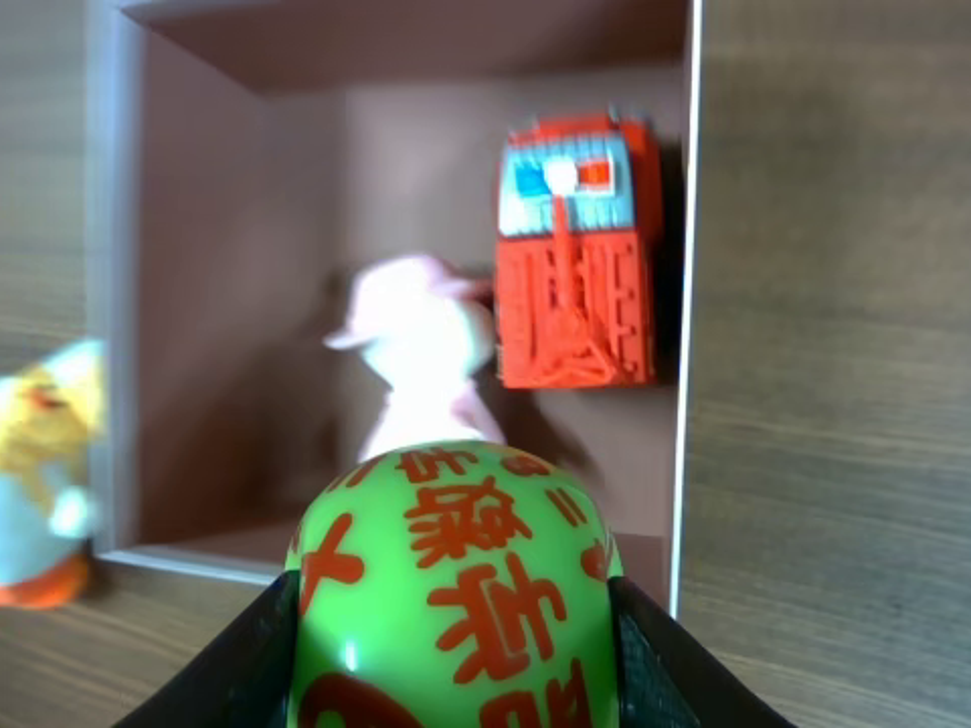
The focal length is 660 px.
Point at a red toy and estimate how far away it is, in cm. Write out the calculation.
Pixel: (581, 215)
Edge pixels: (579, 118), (579, 387)
Span in pixels = 387 - 118 = 269 px
True span ≈ 8.4 cm
Distance = focal length * true span / span in pixels = 660 * 8.4 / 269 = 20.6 cm
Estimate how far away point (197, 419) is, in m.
0.265
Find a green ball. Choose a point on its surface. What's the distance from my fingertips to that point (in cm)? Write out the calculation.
Where the fingertips would meet: pixel (468, 602), depth ≈ 9.5 cm
Green ball: pixel (456, 557), depth ≈ 8.0 cm
Forward = object depth - fingertip depth = 8.0 - 9.5 = -1.5 cm
Right of the fingertips ≈ -0.1 cm
Down from the fingertips ≈ -1.1 cm
Total distance = sqrt(forward^2 + right^2 + down^2) = sqrt((-1.5)^2 + (-0.1)^2 + (-1.1)^2) = 1.9 cm
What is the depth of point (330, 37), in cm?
24.3
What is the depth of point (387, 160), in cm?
28.8
